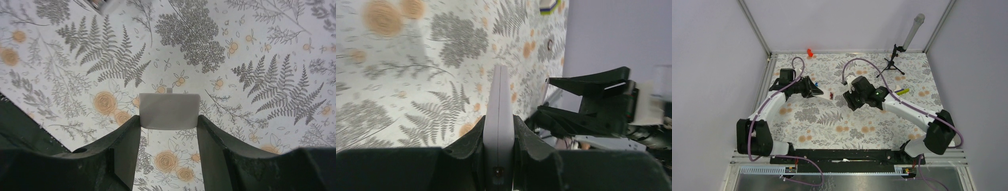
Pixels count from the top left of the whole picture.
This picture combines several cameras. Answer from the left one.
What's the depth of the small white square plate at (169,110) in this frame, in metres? 0.138 metres.
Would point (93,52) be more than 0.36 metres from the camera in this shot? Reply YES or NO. NO.
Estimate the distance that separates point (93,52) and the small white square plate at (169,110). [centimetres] 20.1 centimetres.
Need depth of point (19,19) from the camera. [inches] 10.7 inches.
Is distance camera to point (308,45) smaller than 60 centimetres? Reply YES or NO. YES.
